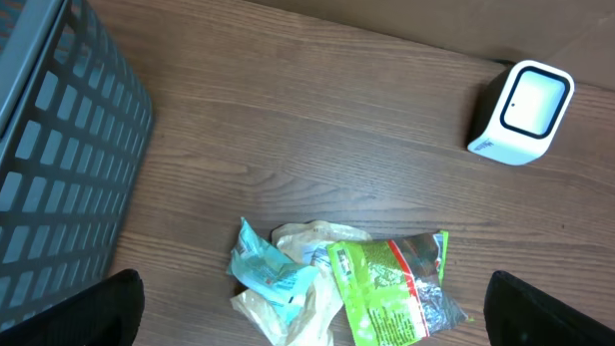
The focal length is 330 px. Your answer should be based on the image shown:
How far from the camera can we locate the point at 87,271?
360 mm

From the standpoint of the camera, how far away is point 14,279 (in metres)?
0.242

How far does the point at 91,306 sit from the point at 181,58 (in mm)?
475

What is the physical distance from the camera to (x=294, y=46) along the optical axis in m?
0.495

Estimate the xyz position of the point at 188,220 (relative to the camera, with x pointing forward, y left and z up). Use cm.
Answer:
(44.5, 16.4, -6.6)

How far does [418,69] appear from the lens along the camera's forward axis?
0.503m

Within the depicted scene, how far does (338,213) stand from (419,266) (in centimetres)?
12.7

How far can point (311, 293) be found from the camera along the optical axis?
0.389 m

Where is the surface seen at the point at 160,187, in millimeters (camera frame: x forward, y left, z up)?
(449, 204, -21)

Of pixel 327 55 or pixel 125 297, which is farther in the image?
pixel 327 55

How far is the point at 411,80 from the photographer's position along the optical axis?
19.64 inches

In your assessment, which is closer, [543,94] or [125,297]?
[125,297]

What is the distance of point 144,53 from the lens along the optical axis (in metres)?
0.478

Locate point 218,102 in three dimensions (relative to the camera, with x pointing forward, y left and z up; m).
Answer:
(0.474, 0.130, 0.103)

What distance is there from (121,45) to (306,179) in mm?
337

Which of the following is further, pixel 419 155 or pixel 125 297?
pixel 419 155

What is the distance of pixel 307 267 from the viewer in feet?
1.227

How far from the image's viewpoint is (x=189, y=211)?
447 millimetres

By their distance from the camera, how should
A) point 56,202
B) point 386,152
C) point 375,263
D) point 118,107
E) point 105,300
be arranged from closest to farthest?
1. point 105,300
2. point 56,202
3. point 118,107
4. point 375,263
5. point 386,152

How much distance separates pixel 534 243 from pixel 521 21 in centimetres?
31.5

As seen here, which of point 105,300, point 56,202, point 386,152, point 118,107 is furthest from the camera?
point 386,152

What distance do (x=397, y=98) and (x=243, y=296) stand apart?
35.5 centimetres

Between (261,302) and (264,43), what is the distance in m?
0.367
